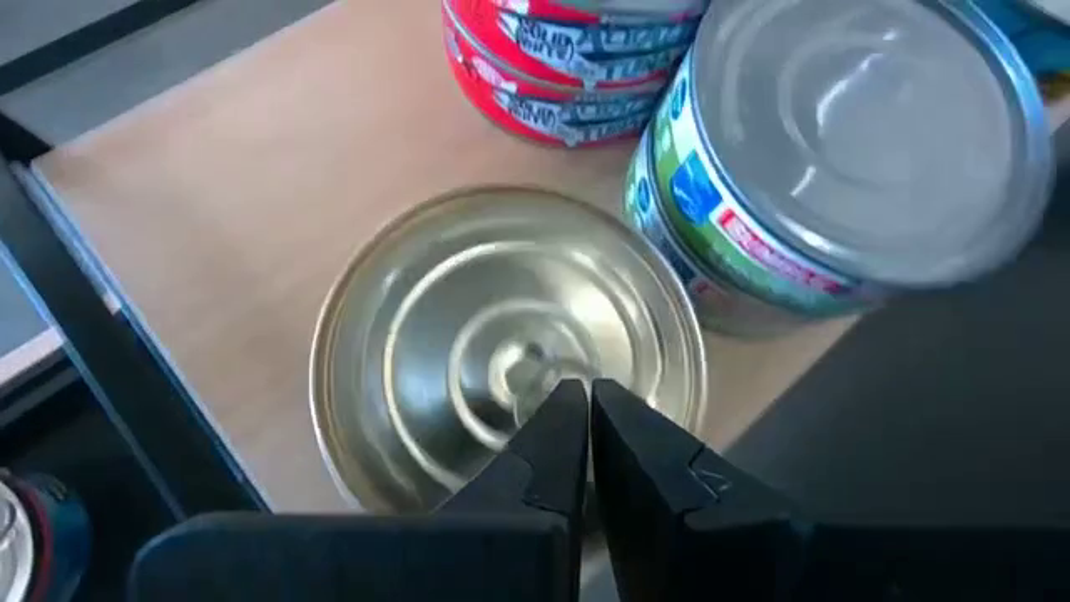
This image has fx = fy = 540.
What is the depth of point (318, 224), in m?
0.164
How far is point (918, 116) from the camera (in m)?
0.117
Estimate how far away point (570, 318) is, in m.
0.120
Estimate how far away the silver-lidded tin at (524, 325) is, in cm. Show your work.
Actual size ~ 7.9 cm
Edges: (312, 389), (676, 281)
Apparent size = sqrt((676 - 312)**2 + (389 - 281)**2) = 380 px
Depth = focal length * actual size / apparent size = 540 * 7.9 / 380 = 11.2 cm
